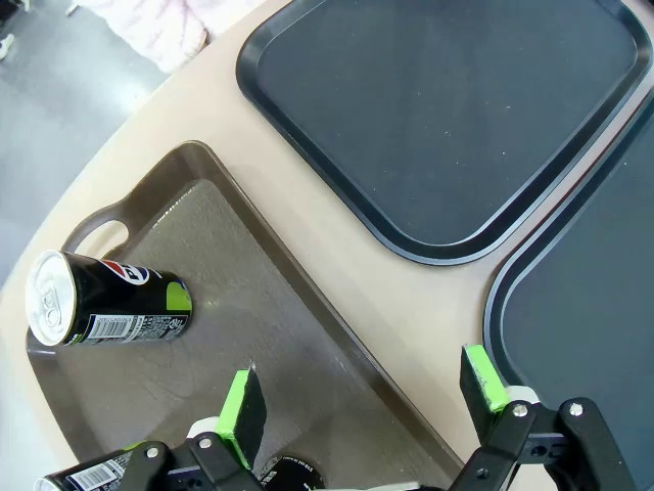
<question>Which one's nearer, pixel (113, 301) or pixel (171, 389)?</question>
<answer>pixel (113, 301)</answer>
<question>Estimate the true distance between pixel (25, 221) and pixel (216, 443). Answer in meters. Leave out the unit.</question>
<answer>1.582</answer>
<question>Which would the camera see as farther away: pixel (297, 278) or pixel (25, 221)?</question>
<answer>pixel (25, 221)</answer>
<question>Judge whether pixel (404, 414) lies more than 0.1 meters away from the camera. Yes or no?</question>
<answer>yes</answer>
<question>How far is pixel (86, 250) from me, looking through this camera, in meters? Leave out the unit.</question>
<answer>0.290</answer>
<question>Is distance camera to pixel (216, 443) smaller than 0.04 meters? Yes or no?</question>
<answer>no</answer>
<question>Length of the straight line joining pixel (113, 301) and pixel (297, 278), in meters? Leave out the unit.</question>
<answer>0.121</answer>
